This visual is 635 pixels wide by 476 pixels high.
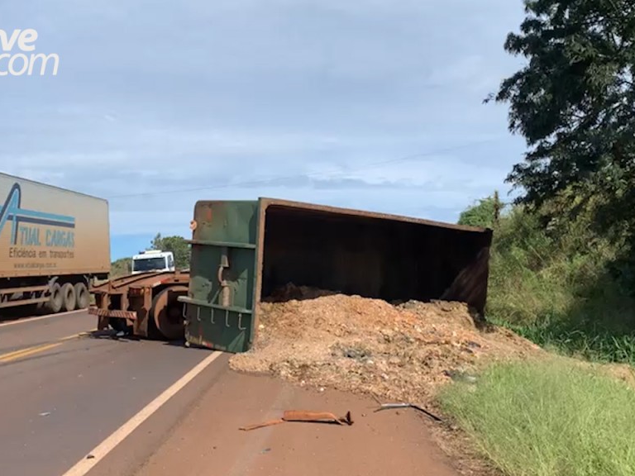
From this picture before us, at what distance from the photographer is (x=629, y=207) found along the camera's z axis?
51.0ft

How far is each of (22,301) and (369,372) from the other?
1518 centimetres

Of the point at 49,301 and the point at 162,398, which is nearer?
the point at 162,398

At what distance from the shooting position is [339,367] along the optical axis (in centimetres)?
932

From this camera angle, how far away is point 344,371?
30.0 feet

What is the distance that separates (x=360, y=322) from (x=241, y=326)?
225 cm

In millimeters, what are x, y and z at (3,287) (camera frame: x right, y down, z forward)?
(-9163, 1438, 20070)

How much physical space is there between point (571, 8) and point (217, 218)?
7.94 m

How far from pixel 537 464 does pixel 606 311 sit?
47.9 feet

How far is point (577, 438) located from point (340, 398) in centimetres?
341

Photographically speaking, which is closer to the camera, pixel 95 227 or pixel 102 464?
pixel 102 464

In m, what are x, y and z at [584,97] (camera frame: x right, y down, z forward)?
(5.08, -2.68, 12.88)

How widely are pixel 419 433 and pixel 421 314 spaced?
712 centimetres

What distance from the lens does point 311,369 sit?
9.41 m

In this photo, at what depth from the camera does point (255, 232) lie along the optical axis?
1103 cm

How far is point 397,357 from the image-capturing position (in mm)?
9842

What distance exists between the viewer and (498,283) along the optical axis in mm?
23933

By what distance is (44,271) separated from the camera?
2227cm

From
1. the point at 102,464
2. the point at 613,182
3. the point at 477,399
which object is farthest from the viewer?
the point at 613,182

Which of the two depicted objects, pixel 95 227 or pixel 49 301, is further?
pixel 95 227

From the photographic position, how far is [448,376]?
29.1ft

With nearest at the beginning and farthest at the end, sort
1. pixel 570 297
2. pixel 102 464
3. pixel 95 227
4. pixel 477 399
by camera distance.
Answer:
1. pixel 102 464
2. pixel 477 399
3. pixel 570 297
4. pixel 95 227

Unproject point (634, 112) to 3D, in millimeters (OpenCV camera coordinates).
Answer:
(5892, -2327, 12580)
